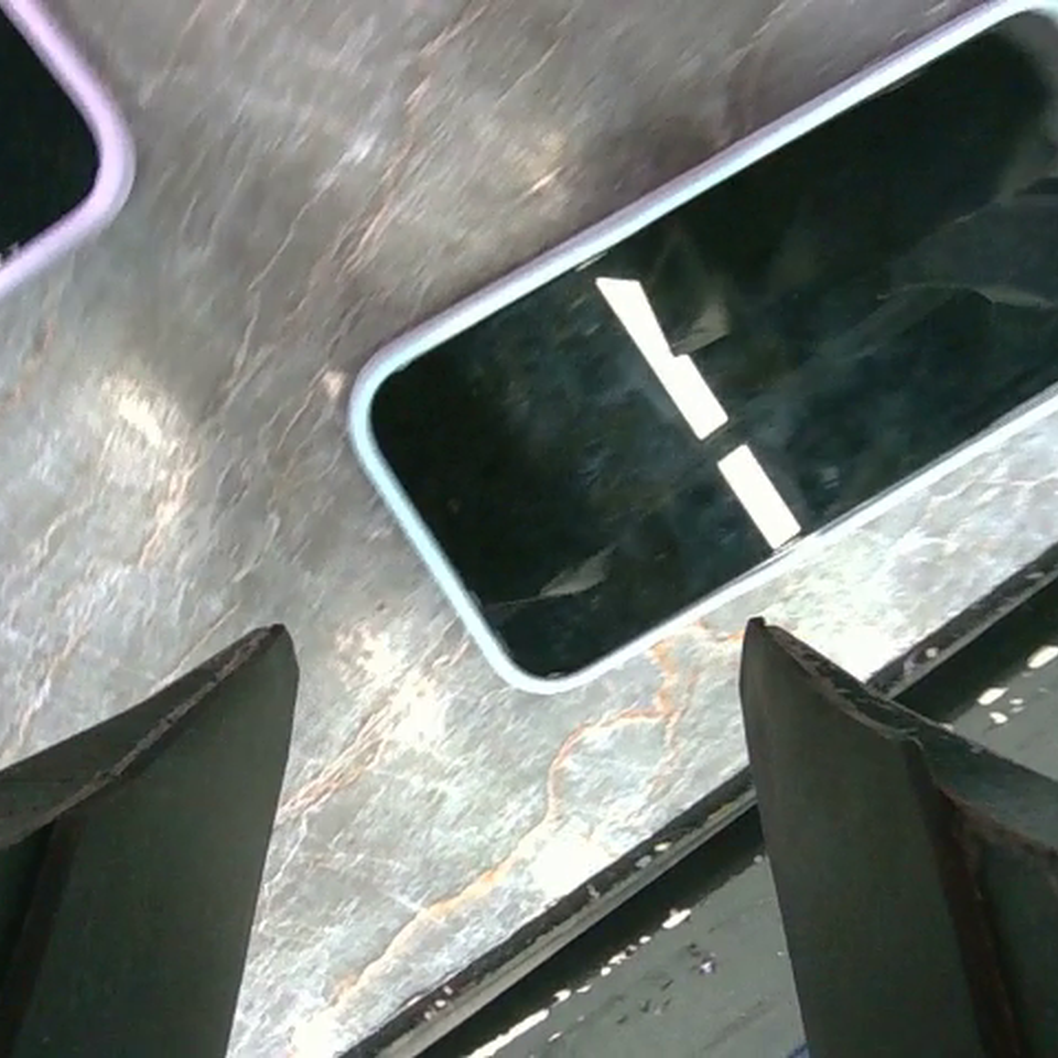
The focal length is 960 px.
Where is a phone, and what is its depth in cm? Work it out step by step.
Pixel: (862, 296)
Edge pixels: (686, 176), (878, 510)
Size in pixels = √((878 - 686)² + (510 - 176)²) = 385 px
True size ≈ 7.6 cm
Distance from the camera = focal length × true size / size in pixels = 960 × 7.6 / 385 = 19.0 cm
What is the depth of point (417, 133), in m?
0.17
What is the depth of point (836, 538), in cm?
20.6
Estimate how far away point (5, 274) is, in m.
0.15
